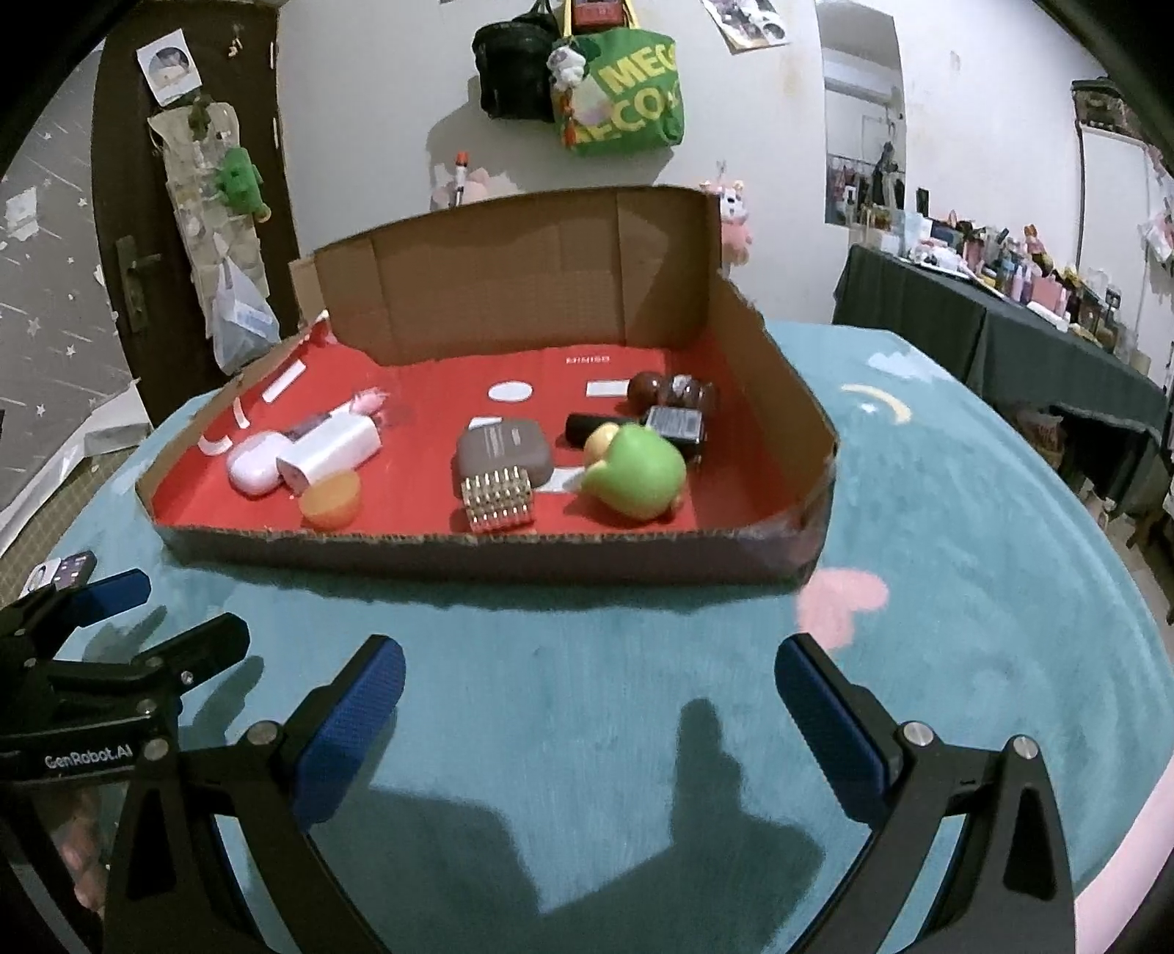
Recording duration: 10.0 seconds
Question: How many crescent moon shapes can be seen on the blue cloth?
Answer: There is one crescent moon shape on the blue cloth.

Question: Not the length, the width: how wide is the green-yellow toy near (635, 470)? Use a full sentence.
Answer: The true width of the green-yellow toy near (635, 470) is 4 centimeters.

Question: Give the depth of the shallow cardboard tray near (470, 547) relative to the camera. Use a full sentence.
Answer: Relative to the camera, the shallow cardboard tray near (470, 547) sits at a depth of 15 centimeters.

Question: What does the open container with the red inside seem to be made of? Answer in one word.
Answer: Cardboard

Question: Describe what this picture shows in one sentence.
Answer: A robot gripper faces an open box with a red interior holding various small objects, set on a blue cloth in a cluttered room.

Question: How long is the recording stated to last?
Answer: 10.0 seconds

